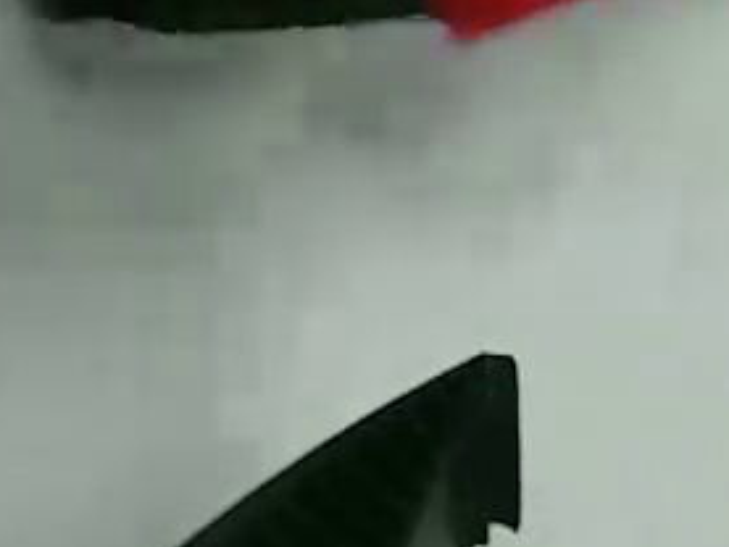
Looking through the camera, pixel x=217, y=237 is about 16 cm away.
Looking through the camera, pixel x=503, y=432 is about 13 cm away.
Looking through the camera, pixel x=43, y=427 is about 16 cm away.
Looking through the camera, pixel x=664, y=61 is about 17 cm away.
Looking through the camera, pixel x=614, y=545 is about 18 cm away.
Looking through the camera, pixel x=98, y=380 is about 16 cm away.
